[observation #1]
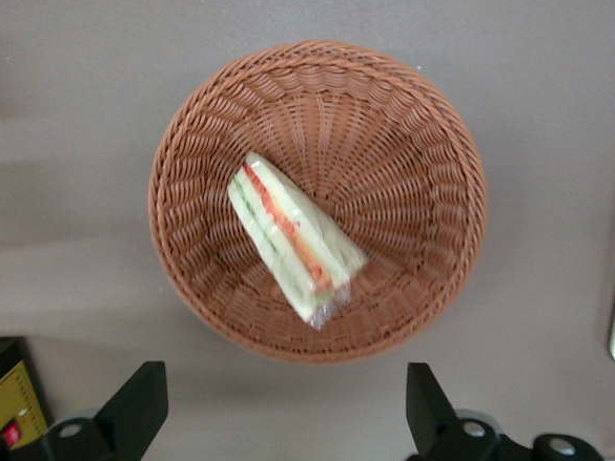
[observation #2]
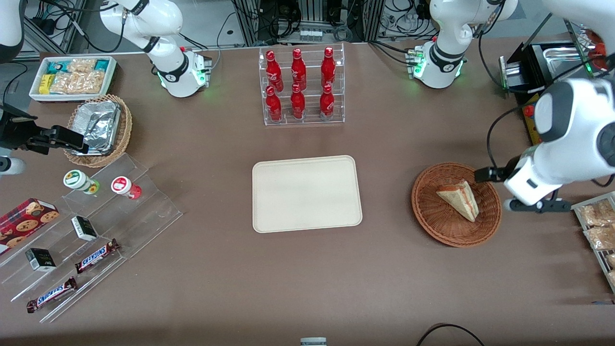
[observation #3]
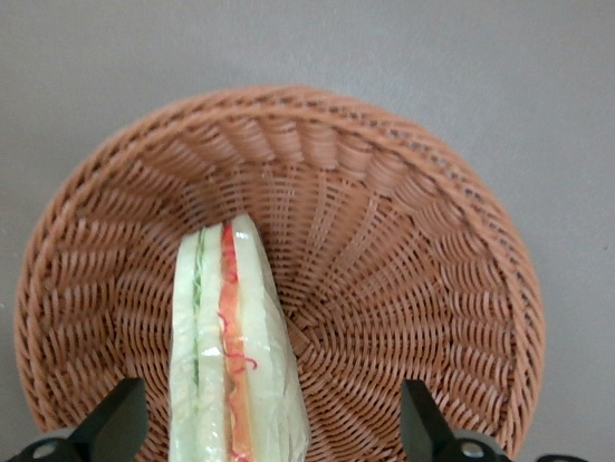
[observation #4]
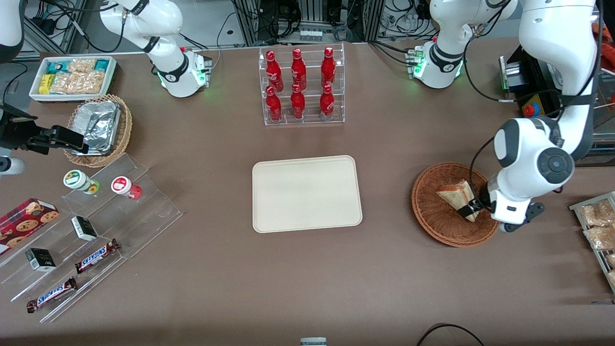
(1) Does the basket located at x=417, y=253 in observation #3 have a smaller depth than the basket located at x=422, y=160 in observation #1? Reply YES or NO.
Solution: YES
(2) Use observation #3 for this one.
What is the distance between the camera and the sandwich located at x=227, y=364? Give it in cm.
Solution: 19.9 cm
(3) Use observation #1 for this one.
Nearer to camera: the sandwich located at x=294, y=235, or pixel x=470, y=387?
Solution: the sandwich located at x=294, y=235
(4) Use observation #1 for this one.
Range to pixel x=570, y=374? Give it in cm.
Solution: 46.3 cm
